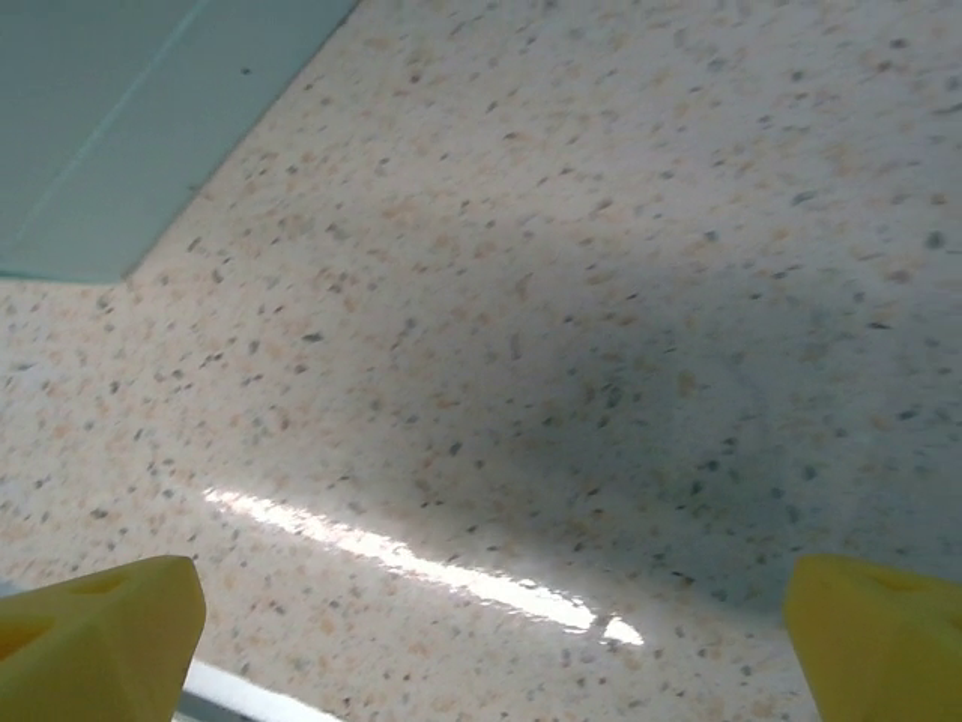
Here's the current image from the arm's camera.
Q1. how far is the box at (136,121) away from the gripper tips
[mm]
A1. 124 mm

